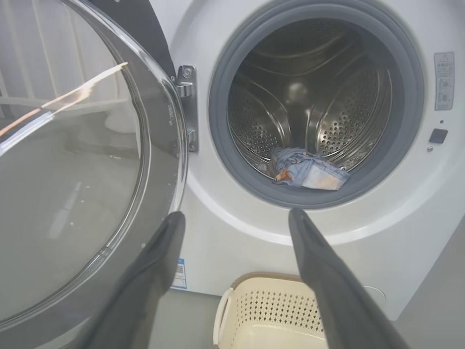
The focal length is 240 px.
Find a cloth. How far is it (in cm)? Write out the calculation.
Location: (301, 167)
Opposite edges: (270, 165), (346, 171)
Apparent size = sqrt((346 - 270)^2 + (171 - 165)^2) = 76 px
Physical size: about 14.3 cm
Depth = focal length * physical size / apparent size = 240 * 14.3 / 76 = 45.2 cm
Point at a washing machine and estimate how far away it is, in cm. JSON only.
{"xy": [387, 113], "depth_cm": 38.4}
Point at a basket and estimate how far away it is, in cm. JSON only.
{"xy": [268, 323], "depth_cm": 51.8}
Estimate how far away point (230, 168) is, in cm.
41.7
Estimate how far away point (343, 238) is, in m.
0.440
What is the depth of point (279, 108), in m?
0.620
